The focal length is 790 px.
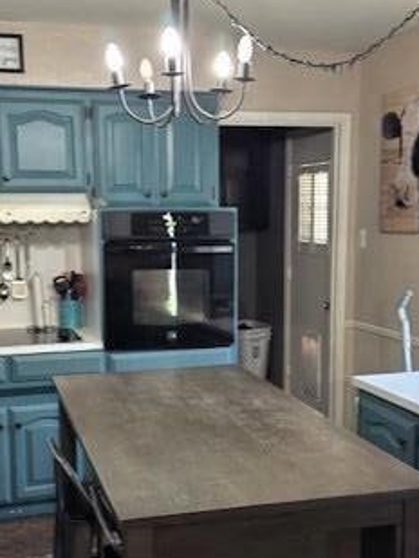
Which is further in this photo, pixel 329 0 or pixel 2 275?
pixel 2 275

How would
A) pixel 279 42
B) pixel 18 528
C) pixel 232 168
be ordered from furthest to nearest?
pixel 232 168, pixel 279 42, pixel 18 528

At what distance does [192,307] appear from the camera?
13.3ft

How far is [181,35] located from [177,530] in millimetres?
1510

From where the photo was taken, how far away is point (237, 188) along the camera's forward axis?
5.98 meters

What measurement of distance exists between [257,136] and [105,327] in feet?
8.57

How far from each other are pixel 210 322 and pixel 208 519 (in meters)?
2.44

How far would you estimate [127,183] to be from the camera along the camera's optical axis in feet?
13.5

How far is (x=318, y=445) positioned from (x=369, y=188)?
9.19 ft

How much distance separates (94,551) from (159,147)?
2382mm

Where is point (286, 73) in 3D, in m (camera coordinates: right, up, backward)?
(0.44, 1.17, -4.65)

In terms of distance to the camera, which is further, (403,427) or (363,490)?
(403,427)

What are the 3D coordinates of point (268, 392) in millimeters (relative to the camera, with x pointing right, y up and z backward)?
(204, -399, -2741)

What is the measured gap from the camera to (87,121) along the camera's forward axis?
4.04 metres

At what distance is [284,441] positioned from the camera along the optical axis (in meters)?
2.16

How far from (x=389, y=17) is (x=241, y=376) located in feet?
6.51

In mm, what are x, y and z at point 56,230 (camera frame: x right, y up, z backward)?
(-838, 264, -4334)

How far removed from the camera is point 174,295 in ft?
13.1

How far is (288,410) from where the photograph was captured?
2.48m

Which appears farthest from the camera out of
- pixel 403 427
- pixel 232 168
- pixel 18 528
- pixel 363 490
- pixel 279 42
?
pixel 232 168

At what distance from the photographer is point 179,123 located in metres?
4.19

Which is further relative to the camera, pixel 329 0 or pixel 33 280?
pixel 33 280

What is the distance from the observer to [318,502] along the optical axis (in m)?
1.72
